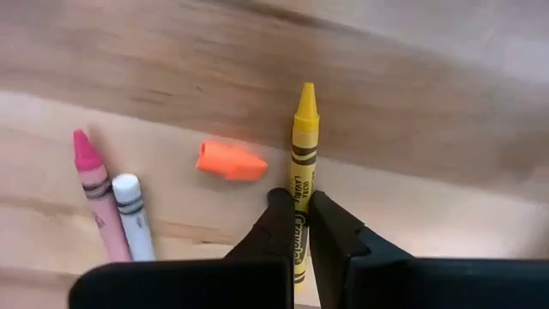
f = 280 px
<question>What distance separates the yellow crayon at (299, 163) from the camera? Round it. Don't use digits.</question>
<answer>ten centimetres</answer>
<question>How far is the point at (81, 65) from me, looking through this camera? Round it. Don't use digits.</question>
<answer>nine centimetres</answer>
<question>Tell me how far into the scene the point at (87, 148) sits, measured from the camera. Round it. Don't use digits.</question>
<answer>ten centimetres</answer>
